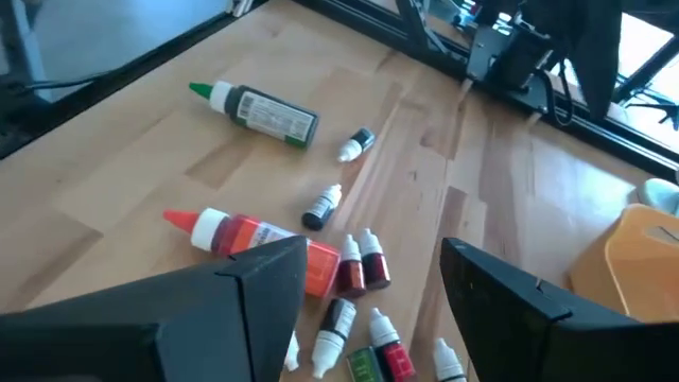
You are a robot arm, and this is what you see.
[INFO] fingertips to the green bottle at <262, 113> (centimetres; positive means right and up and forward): -8, +1, +21
